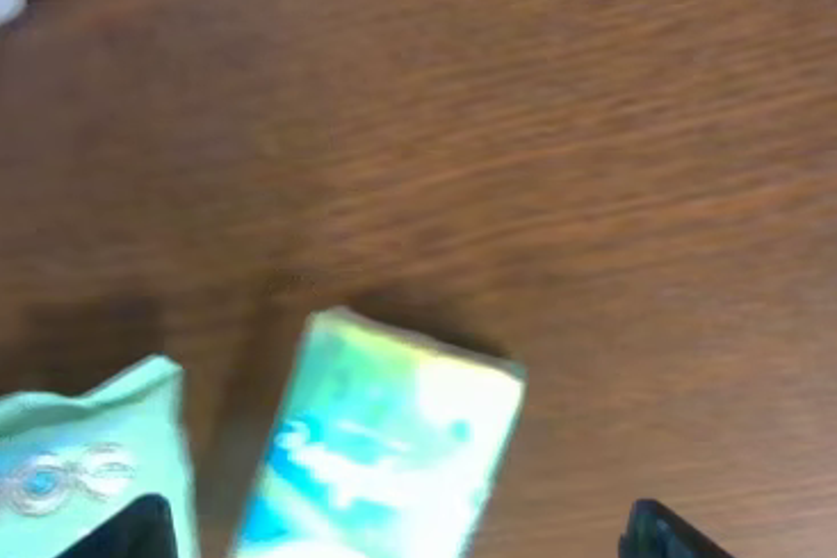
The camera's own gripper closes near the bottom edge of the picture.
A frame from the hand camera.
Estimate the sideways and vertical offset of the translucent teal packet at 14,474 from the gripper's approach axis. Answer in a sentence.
The sideways and vertical offset from the gripper's axis to the translucent teal packet at 14,474 is 8.9 centimeters to the left and 4.5 centimeters down.
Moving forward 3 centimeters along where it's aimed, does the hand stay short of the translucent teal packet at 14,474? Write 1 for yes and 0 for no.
1
